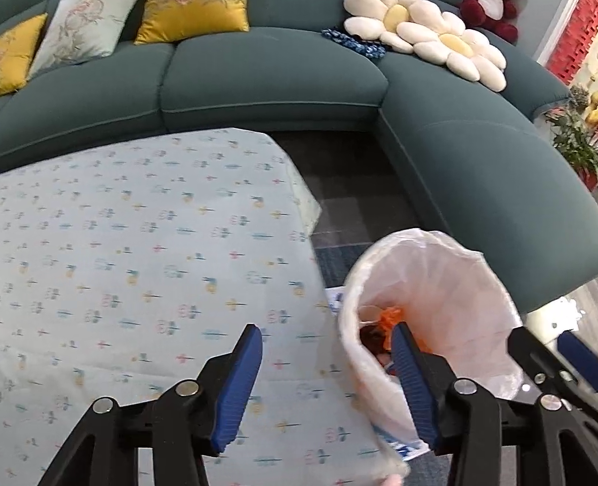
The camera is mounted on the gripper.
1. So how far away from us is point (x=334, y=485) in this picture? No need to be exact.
Roughly 22 cm.
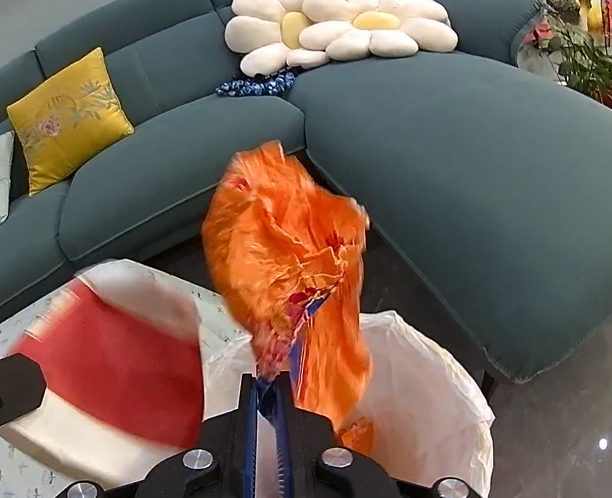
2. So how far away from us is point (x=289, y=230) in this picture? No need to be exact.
Roughly 13 cm.
